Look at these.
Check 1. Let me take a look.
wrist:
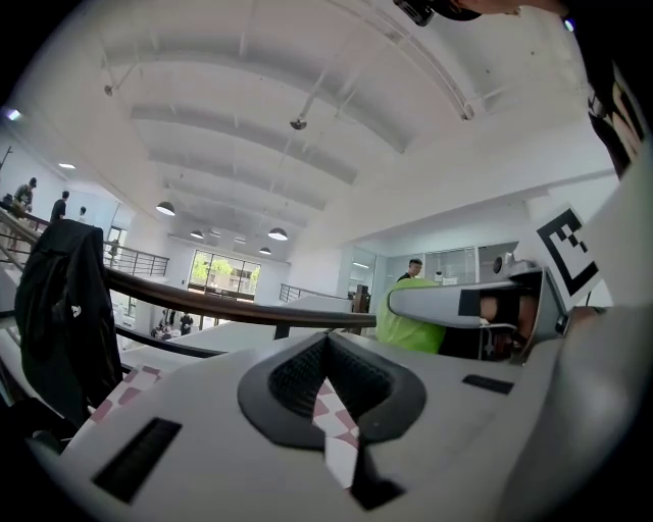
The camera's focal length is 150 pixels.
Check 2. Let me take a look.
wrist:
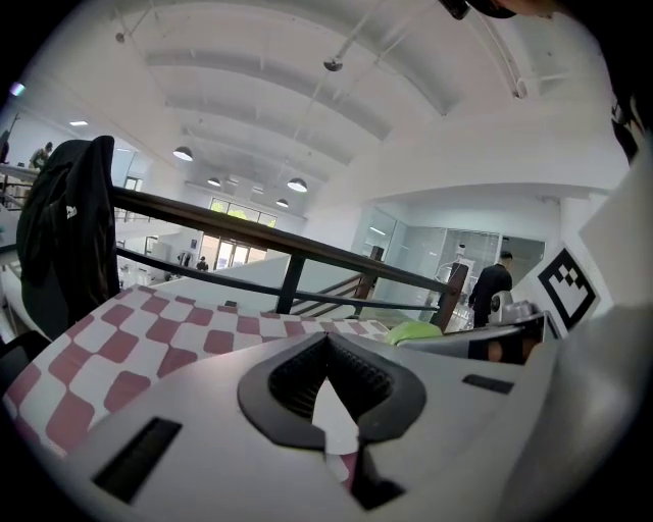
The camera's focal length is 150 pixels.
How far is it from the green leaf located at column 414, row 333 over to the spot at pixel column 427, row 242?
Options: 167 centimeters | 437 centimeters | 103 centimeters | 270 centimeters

437 centimeters

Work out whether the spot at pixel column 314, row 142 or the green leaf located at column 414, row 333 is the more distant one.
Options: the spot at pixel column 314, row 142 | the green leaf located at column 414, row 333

the spot at pixel column 314, row 142

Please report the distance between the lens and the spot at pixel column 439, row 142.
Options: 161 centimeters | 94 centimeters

161 centimeters

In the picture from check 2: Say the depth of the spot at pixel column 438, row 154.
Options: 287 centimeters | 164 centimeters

164 centimeters

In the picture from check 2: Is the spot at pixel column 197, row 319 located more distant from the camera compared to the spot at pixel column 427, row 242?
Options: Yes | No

No

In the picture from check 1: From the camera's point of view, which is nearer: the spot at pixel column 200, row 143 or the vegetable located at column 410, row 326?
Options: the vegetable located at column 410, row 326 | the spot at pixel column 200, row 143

the vegetable located at column 410, row 326

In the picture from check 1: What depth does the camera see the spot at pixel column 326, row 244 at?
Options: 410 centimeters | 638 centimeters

410 centimeters

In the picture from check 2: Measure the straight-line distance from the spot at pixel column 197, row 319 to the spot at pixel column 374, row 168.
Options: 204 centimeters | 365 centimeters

365 centimeters

